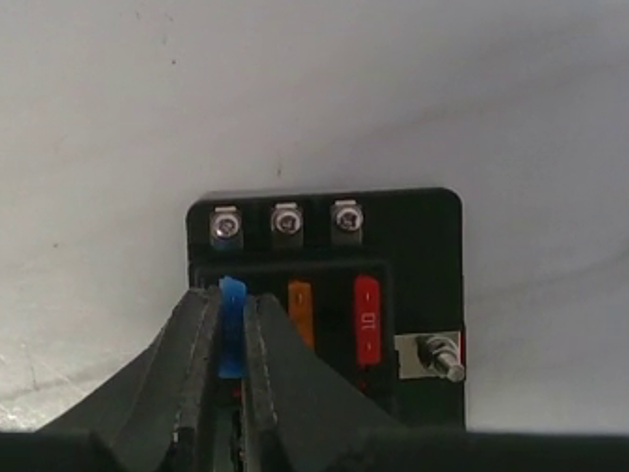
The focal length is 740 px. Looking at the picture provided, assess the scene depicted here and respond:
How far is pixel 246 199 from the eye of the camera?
0.186m

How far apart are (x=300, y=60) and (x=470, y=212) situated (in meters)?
0.060

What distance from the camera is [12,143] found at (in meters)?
0.178

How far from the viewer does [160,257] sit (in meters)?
0.187

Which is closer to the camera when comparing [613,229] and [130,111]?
[130,111]

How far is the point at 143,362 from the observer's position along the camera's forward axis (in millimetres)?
101

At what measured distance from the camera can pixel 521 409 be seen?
0.678 feet

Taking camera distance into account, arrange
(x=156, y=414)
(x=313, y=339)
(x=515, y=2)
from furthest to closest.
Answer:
(x=515, y=2) → (x=313, y=339) → (x=156, y=414)

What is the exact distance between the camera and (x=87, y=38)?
17.8cm

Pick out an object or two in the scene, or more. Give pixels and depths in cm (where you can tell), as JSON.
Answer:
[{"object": "orange fuse", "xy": [300, 313]}, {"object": "fuse box", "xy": [407, 257], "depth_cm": 19.2}, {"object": "red fuse", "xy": [369, 317], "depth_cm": 17.0}, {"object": "blue fuse", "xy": [234, 321]}]

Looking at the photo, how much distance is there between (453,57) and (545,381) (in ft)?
0.297

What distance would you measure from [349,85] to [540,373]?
0.093 meters

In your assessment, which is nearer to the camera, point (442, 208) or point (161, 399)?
point (161, 399)

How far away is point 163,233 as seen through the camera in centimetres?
18.7

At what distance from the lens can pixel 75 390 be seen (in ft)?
0.618

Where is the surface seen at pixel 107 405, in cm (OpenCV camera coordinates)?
(-2.5, 2.0, 8.6)

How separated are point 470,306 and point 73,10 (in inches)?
5.03

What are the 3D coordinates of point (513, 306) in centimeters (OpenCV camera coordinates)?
(5.3, 1.9, 20.3)
